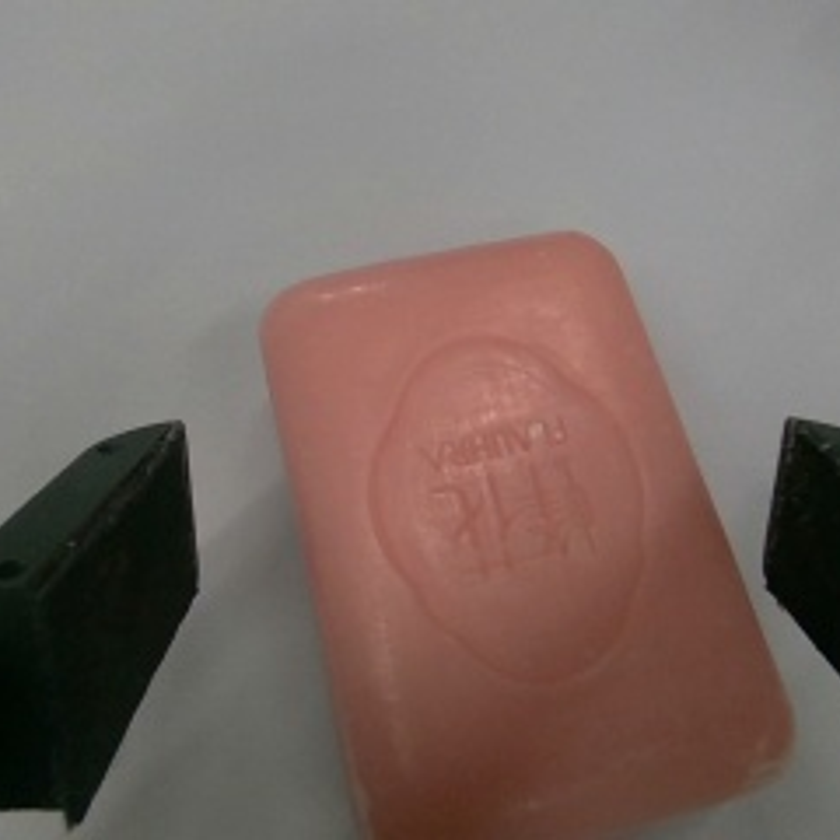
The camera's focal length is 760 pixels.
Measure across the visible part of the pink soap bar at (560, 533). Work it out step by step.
Real size ≈ 4.9 cm
Edge pixels: (315, 585), (709, 503)
Apparent size = √((709 - 315)² + (585 - 503)²) = 402 px
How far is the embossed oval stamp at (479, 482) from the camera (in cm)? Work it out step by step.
Real size ≈ 3.5 cm
Edge pixels: (397, 414), (627, 603)
Apparent size = √((627 - 397)² + (603 - 414)²) = 298 px
Depth = focal length × real size / apparent size = 760 × 3.5 / 298 = 8.9 cm
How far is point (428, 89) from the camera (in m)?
0.15
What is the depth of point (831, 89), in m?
0.15
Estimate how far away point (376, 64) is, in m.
0.15
